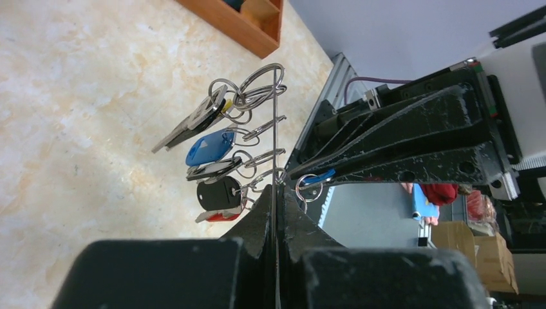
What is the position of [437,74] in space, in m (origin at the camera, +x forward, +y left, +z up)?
(0.159, -0.092, 0.046)

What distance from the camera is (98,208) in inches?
11.55

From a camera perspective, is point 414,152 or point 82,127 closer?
point 414,152

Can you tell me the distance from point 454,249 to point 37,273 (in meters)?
3.28

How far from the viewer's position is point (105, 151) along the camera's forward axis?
31.2cm

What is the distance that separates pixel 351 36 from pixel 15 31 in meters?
0.67

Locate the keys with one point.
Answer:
(209,148)

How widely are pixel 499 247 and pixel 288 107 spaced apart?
10.817 ft

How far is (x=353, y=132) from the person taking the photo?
205mm

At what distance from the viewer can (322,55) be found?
2.323 feet

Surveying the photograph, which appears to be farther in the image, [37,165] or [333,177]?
[37,165]

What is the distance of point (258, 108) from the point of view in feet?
1.64

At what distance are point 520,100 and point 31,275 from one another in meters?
0.38

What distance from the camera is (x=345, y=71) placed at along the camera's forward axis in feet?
2.52

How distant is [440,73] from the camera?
0.16m

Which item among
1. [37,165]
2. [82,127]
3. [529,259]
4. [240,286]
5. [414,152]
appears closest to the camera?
[240,286]

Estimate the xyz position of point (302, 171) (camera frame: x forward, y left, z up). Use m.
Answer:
(0.197, -0.018, -0.012)

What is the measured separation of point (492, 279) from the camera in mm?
2685
